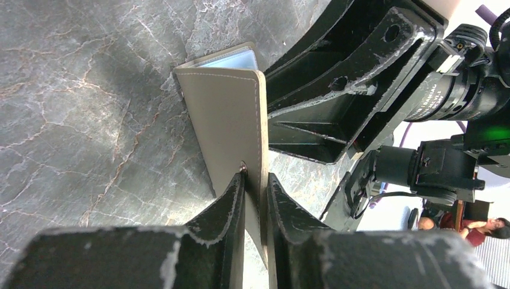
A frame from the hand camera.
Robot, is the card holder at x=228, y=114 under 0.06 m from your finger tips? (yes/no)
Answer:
Yes.
